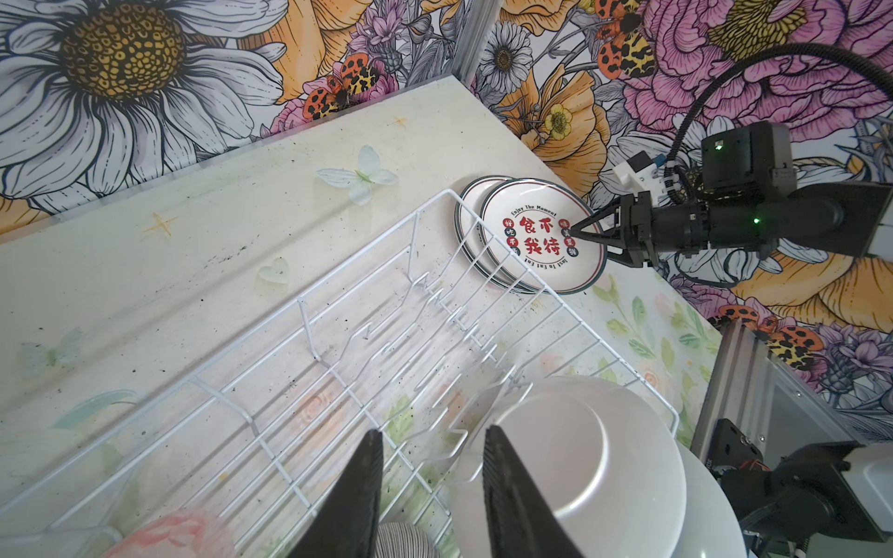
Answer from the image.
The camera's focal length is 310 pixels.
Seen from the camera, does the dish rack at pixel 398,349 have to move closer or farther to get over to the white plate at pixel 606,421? closer
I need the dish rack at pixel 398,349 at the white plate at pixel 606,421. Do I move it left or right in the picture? right
